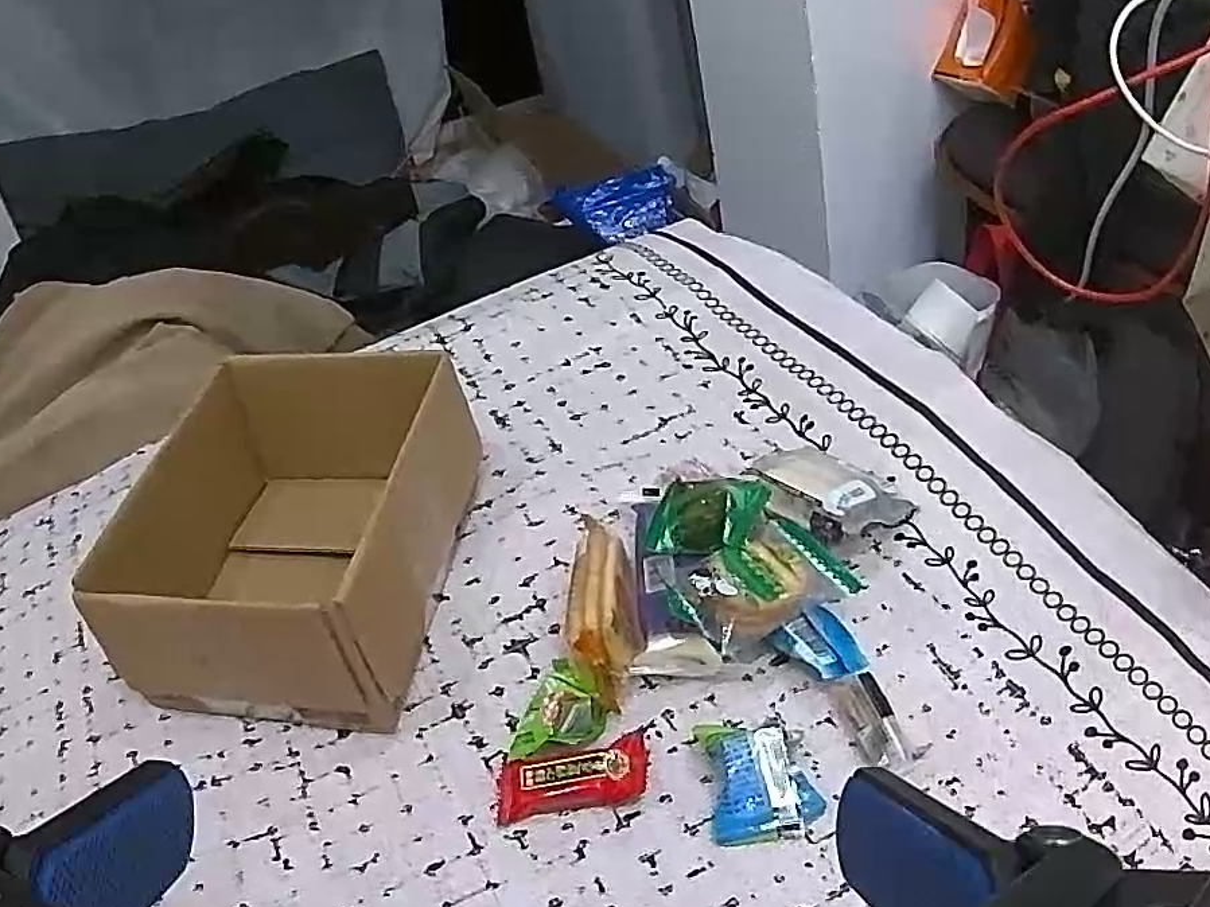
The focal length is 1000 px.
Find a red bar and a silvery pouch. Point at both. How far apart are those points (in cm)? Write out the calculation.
Red bar: pixel (572, 777), depth ≈ 41.7 cm
Silvery pouch: pixel (835, 491), depth ≈ 47.4 cm
Gap across the image ≈ 18.1 cm
Depth gap = 47.4 − 41.7 = 5.7 cm
Straight-line distance = √(gap across the image² + depth gap²) = √(18.1² + 5.7²) = 19.0 cm
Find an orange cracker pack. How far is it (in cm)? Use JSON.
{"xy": [602, 606], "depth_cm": 42.9}
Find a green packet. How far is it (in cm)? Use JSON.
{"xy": [561, 707], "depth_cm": 43.4}
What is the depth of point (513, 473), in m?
0.599
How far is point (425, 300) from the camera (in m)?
1.624
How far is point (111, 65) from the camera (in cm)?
179.2
